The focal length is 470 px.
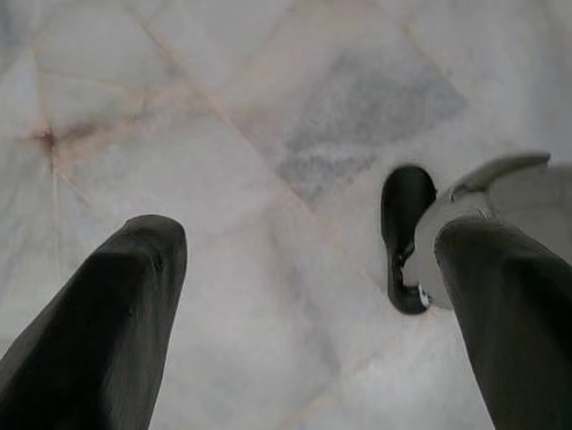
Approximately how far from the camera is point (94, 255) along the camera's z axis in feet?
0.251

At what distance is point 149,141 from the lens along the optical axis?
652 millimetres

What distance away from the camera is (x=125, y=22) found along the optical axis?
64.4 cm

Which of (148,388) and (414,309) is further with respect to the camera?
(414,309)

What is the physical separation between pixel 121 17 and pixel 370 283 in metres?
0.499

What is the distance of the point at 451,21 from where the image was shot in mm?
593

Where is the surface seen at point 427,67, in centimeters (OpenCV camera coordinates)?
(18.2, -18.9, 60.1)

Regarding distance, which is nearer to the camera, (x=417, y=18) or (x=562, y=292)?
(x=562, y=292)

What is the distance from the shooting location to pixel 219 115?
0.636m

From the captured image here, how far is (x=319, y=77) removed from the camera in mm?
617

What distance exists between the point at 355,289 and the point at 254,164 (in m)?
0.215

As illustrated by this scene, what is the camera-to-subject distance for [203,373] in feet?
2.196

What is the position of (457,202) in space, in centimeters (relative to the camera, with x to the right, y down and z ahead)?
(11.5, -0.8, 31.7)

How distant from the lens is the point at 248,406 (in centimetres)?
66.4

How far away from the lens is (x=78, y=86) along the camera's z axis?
659 millimetres

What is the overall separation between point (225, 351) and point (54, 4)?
1.796 ft

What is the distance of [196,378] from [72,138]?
15.16 inches

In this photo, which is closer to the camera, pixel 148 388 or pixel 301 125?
pixel 148 388

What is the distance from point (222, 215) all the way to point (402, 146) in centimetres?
25.8

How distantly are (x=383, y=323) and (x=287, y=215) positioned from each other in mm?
192

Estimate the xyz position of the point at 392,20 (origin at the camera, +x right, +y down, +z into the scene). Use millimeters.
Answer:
(137, -250, 601)
